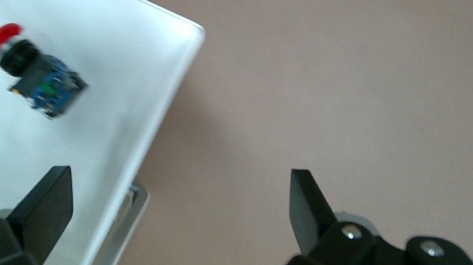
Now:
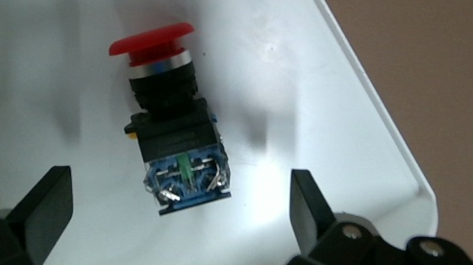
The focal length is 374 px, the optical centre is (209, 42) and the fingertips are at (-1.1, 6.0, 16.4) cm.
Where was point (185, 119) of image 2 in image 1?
[32, 66]
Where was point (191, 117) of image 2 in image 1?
[35, 63]
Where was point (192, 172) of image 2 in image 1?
[53, 89]
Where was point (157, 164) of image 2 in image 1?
[33, 96]
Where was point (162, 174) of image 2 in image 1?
[38, 98]
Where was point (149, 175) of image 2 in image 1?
[33, 104]
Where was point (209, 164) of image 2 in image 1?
[59, 80]
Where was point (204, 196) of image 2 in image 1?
[66, 97]
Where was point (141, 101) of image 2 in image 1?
[8, 71]
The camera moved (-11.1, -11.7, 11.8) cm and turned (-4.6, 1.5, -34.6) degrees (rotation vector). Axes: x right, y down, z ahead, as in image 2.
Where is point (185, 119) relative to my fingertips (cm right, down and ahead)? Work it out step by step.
In image 1: (32, 66)
Lens distortion: small
Corrected for the turn = (32, 66) rotated by (4.6, -1.5, 34.6) degrees = (46, -72)
Parallax in y = -72 - 119 = -191 px
Pixels from centre = -72 - 42 = -114 px
Depth = (focal length · move down - pixels from centre · move ahead) / parallax = (374 · (-11.7) - (-114) · 11.8) / (-191) = (-4375.8 - (-1345.2)) / (-191) = -3030.6 / (-191) = 15.9 cm
Right of the camera = (x - centre x) · depth / focal length = (185 - 209) · 15.9 / 374 = -1.0 cm
Down from the camera = (y - centre y) · depth / focal length = (119 - 42) · 15.9 / 374 = 3.3 cm
From the fingertips = (right, down, depth) - fingertips = (-1.0, 3.3, 15.9) - (-1.1, 6.0, 16.4) = (0.1, -2.7, -0.5) cm
Between the fingers? no
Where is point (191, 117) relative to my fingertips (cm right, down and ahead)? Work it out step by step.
In image 1: (35, 63)
Lens distortion: small
Corrected for the turn = (35, 63) rotated by (4.6, -1.5, 34.6) degrees = (50, -73)
Parallax in y = -73 - 117 = -190 px
Pixels from centre = -73 - 42 = -115 px
Depth = (focal length · move down - pixels from centre · move ahead) / parallax = (374 · (-11.7) - (-115) · 11.8) / (-190) = (-4375.8 - (-1357)) / (-190) = -3018.8 / (-190) = 15.9 cm
Right of the camera = (x - centre x) · depth / focal length = (191 - 209) · 15.9 / 374 = -0.8 cm
Down from the camera = (y - centre y) · depth / focal length = (117 - 42) · 15.9 / 374 = 3.2 cm
From the fingertips = (right, down, depth) - fingertips = (-0.8, 3.2, 15.9) - (-1.1, 6.0, 16.4) = (0.3, -2.8, -0.5) cm
Between the fingers? no
